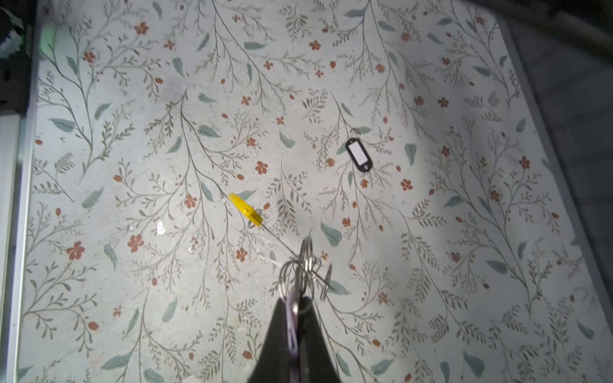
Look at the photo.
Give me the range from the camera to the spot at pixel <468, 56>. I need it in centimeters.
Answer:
The spot at pixel <468, 56> sits about 35.1 cm away.
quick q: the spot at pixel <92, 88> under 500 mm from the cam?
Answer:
yes
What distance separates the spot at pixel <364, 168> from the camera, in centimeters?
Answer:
The camera is 29.4 cm from the spot at pixel <364, 168>.
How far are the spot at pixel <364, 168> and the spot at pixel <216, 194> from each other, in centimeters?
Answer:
They're about 19.8 cm apart.
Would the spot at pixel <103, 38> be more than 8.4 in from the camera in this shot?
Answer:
yes
